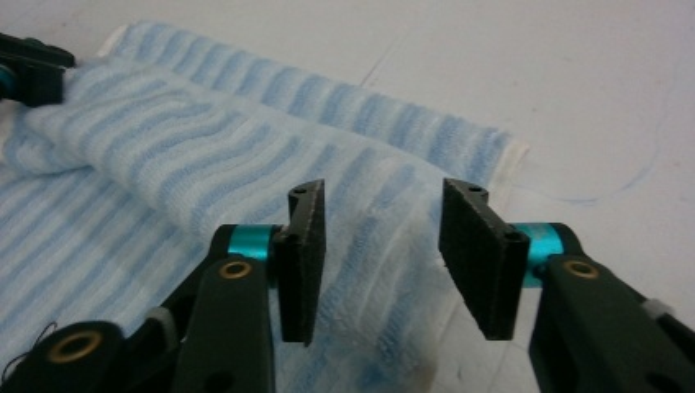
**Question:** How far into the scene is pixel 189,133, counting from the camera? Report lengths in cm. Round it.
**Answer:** 18 cm

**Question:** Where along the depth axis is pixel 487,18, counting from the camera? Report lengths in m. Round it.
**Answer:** 0.20 m

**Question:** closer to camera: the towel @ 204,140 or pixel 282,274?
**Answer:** pixel 282,274

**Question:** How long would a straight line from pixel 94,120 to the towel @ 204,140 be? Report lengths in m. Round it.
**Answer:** 0.06 m

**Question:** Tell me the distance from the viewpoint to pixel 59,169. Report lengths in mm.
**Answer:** 195 mm

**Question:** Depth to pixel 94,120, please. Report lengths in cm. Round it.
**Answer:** 18 cm

